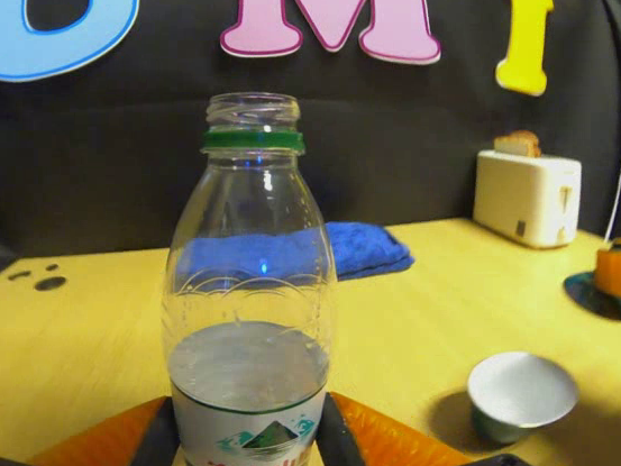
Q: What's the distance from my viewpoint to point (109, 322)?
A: I'd estimate 363 millimeters.
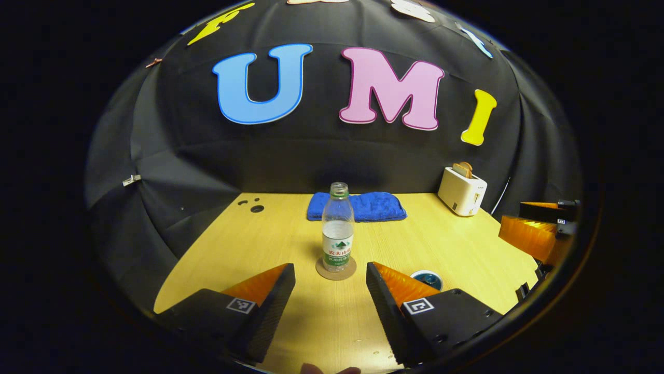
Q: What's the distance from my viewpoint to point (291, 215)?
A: I'd estimate 557 millimeters.
